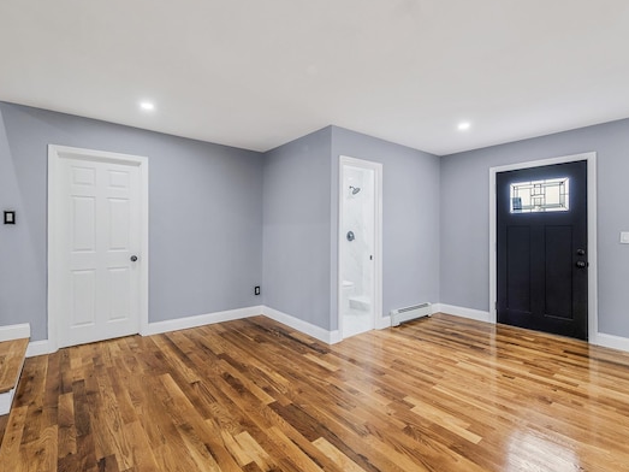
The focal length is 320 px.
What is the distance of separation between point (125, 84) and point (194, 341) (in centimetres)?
269

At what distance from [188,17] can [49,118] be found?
7.82 ft

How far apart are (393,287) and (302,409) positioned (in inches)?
98.5

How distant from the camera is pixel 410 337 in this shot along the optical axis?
3910 mm

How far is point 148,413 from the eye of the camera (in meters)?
2.20

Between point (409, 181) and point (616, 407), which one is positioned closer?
point (616, 407)

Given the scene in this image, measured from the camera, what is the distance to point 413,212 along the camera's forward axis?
475 cm

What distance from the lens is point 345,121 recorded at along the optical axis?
354cm

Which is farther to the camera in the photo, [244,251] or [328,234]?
[244,251]

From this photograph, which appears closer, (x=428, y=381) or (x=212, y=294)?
(x=428, y=381)

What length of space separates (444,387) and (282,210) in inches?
110

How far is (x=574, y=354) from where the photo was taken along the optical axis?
3.46m

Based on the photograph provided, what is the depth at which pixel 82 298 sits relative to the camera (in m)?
3.41

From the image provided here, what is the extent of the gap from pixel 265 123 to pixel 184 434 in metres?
2.98

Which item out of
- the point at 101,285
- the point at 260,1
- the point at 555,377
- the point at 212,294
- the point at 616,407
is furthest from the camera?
the point at 212,294

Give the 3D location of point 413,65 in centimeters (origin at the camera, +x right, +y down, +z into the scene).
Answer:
(72, -126, 238)

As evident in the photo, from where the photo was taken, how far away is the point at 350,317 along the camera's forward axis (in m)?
4.76

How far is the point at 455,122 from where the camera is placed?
11.9ft

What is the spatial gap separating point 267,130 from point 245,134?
323mm

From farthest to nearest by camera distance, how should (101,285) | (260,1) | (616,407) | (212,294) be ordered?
1. (212,294)
2. (101,285)
3. (616,407)
4. (260,1)

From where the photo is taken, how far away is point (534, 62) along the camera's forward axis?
235 cm

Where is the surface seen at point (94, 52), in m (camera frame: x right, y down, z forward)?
(-1.53, -1.27, 2.11)

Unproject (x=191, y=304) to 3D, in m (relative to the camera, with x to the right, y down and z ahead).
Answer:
(-1.62, 0.89, 4.14)
